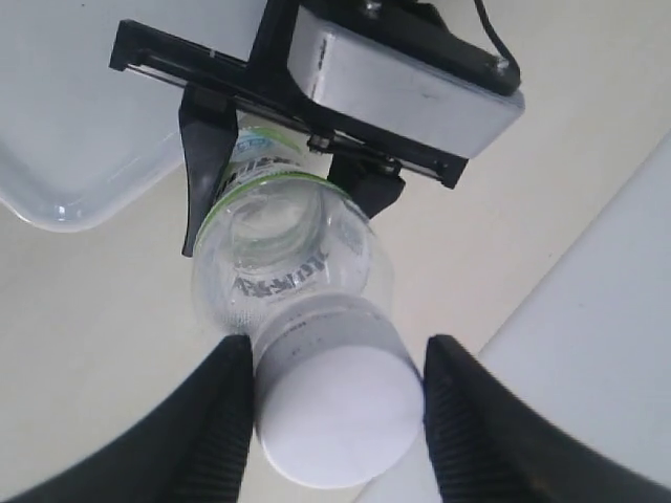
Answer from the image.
**How much farther off is the spot at (30, 167) than the spot at (360, 411) in inches?**
Estimated 7.8in.

**how far away is the spot at (44, 83) from the camera in this shot
I need it in inches.**
Maybe 10.8in.

**The spot at (94, 430) or the spot at (311, 370), farther from camera?**
The spot at (94, 430) is deeper.

**Say the depth of the spot at (347, 434). I need it in inches.**
Close to 3.8in.

**What depth does the camera see the spot at (540, 346) at in inches?**
18.3in.

**What's the length of the vector from the spot at (540, 346) to the spot at (44, 83) in inches?**
It's about 16.8in.

